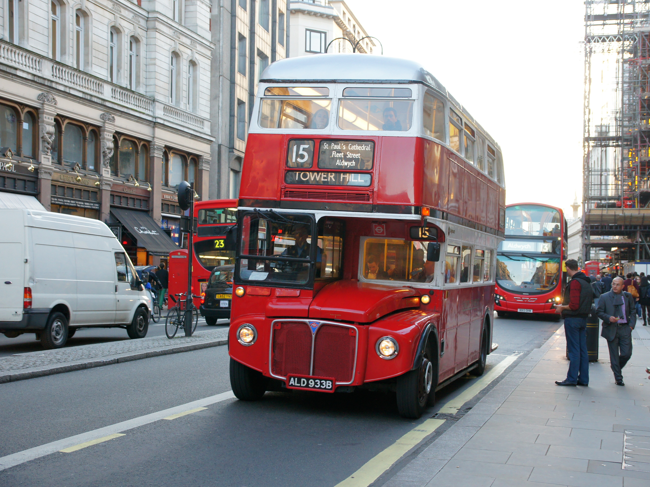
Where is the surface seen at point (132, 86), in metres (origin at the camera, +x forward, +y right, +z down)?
(33.32, -8.66, -7.04)

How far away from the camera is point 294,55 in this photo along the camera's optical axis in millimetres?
67599

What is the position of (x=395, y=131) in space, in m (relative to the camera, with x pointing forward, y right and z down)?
(8.14, 0.78, -1.23)

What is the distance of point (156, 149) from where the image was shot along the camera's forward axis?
112ft

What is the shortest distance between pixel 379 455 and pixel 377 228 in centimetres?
327

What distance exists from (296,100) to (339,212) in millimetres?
1468

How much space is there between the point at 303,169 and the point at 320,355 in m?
2.10

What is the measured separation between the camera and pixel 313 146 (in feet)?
27.2

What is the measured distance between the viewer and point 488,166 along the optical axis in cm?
1227

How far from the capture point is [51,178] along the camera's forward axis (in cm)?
2690

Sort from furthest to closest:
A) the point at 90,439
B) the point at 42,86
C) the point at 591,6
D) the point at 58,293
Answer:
the point at 591,6 → the point at 42,86 → the point at 58,293 → the point at 90,439

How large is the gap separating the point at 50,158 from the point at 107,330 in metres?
9.22

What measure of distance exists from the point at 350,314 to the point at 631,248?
67190 mm

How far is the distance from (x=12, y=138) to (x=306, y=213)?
20483 millimetres

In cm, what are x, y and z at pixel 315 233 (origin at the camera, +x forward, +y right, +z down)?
(811, -11, -11)

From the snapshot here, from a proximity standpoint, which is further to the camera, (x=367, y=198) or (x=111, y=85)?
(x=111, y=85)

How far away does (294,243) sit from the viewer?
8200 millimetres

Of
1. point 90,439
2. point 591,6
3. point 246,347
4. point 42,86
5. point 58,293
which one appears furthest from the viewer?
point 591,6

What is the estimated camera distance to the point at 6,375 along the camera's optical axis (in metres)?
10.0

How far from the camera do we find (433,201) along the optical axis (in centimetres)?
843

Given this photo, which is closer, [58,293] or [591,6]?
[58,293]

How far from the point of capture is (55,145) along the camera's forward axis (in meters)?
27.6

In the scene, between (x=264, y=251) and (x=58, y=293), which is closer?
(x=264, y=251)
